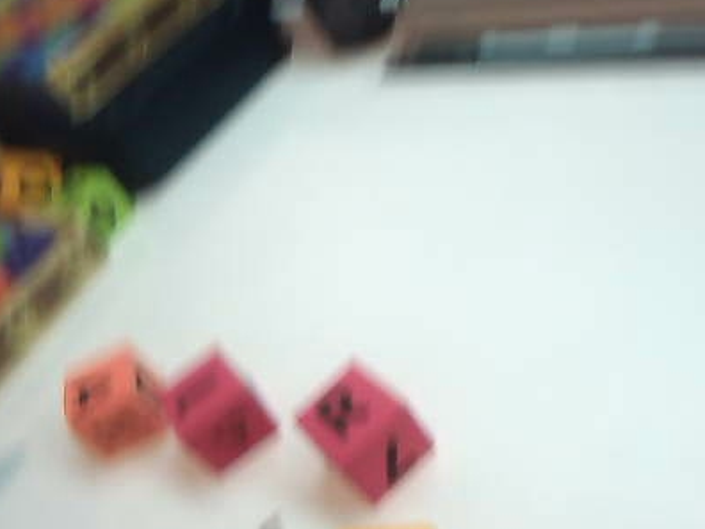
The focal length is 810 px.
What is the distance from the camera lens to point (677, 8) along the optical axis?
0.666m

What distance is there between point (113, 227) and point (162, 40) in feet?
0.651

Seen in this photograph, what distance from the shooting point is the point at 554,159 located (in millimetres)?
600

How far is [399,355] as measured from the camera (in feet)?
1.734

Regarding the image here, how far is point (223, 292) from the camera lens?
0.647 m

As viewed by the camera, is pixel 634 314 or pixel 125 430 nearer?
pixel 634 314

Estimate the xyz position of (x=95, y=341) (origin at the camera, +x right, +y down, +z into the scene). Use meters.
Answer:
(-0.211, 0.063, 0.670)

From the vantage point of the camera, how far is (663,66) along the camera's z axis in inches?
24.56

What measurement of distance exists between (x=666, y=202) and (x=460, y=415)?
0.199 metres

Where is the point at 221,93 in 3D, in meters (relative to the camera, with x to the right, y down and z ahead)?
(-0.133, -0.174, 0.823)

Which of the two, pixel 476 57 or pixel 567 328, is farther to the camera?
pixel 476 57

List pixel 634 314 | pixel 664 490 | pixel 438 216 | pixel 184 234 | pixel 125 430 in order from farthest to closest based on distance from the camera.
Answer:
pixel 184 234 → pixel 438 216 → pixel 125 430 → pixel 634 314 → pixel 664 490

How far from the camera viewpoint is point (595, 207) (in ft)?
1.808

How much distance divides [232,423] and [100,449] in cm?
11.8

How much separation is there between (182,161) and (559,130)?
0.377 m

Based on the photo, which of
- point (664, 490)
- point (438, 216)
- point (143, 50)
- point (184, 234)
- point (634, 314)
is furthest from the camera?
point (143, 50)

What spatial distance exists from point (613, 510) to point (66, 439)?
1.288 feet

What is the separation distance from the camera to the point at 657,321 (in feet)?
1.540

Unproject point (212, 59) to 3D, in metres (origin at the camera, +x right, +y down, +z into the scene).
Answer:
(-0.139, -0.204, 0.806)

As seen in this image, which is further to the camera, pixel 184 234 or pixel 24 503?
pixel 184 234

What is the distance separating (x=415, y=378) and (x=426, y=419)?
3.3 centimetres

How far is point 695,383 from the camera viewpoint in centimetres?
43.3

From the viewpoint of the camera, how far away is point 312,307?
23.38 inches
